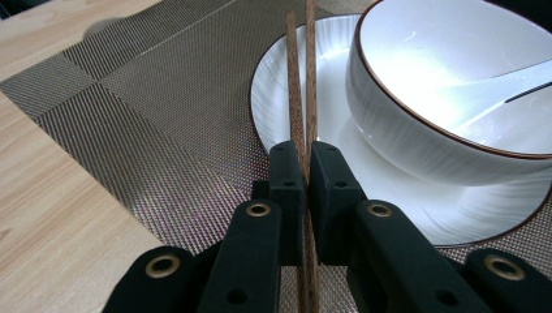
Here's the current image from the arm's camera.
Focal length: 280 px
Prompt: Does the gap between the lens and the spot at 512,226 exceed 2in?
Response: yes

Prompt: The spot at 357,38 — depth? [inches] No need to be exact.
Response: Depth: 5in.

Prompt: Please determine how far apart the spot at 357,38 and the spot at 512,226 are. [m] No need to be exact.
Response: Straight line: 0.11m.

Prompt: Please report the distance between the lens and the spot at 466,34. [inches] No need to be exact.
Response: Approximately 7in.

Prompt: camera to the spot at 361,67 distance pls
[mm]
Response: I'd estimate 126mm.

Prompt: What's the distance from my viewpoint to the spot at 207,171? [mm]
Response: 177mm.

